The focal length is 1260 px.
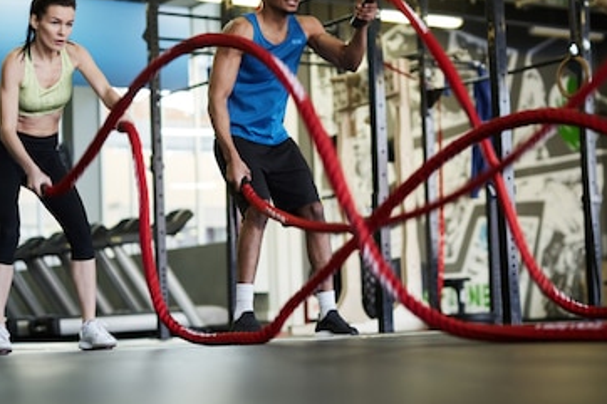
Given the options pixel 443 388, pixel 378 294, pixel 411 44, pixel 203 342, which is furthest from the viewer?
pixel 411 44

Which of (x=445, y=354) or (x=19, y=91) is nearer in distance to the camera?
(x=445, y=354)

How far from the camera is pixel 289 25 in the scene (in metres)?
5.38

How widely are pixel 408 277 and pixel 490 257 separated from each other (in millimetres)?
2744

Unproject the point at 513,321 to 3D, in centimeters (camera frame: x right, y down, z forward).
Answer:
(91, 51, 540)

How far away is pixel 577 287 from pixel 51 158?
1278cm

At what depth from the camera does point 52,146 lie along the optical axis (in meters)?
5.32

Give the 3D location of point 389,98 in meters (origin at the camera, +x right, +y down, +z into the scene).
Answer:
(0.73, -0.87, 10.52)

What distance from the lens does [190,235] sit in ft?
58.6

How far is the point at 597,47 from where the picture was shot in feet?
58.5

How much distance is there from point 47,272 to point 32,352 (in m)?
8.02

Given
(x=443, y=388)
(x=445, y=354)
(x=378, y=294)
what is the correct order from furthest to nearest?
(x=378, y=294), (x=445, y=354), (x=443, y=388)

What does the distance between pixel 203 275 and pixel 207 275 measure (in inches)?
3.4

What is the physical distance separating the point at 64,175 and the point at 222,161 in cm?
66

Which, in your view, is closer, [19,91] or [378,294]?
[19,91]

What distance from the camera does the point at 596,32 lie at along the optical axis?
15786 mm

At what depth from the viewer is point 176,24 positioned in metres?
14.0

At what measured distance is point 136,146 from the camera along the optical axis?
18.5ft

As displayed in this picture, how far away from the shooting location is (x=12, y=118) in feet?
16.5

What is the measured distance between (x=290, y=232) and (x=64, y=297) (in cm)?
388

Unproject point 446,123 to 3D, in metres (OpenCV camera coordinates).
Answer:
(1.99, -1.10, 17.39)

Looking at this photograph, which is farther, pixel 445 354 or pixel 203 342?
pixel 203 342

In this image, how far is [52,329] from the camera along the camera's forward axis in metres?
11.6
